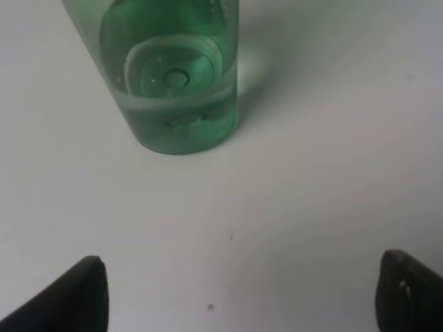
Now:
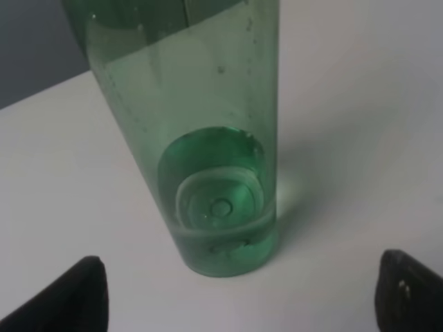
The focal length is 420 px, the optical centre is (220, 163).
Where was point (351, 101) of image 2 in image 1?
out of view
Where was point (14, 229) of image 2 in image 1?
out of view
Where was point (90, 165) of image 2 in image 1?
[30, 33]
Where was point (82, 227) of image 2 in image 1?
[23, 102]
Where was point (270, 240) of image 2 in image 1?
[231, 116]
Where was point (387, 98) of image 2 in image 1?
out of view
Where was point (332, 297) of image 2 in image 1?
[292, 175]
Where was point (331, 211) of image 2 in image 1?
[298, 88]
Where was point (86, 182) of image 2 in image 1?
[26, 52]
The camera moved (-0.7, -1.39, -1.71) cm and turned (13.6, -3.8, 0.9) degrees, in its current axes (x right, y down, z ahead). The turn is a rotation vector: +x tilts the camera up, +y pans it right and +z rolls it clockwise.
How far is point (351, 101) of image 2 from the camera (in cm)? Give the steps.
Same point in image 1: out of view, so can't triangulate
Estimated depth ≈ 28.8 cm
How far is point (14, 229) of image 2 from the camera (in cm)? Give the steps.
Same point in image 1: out of view, so can't triangulate
Estimated depth ≈ 24.9 cm
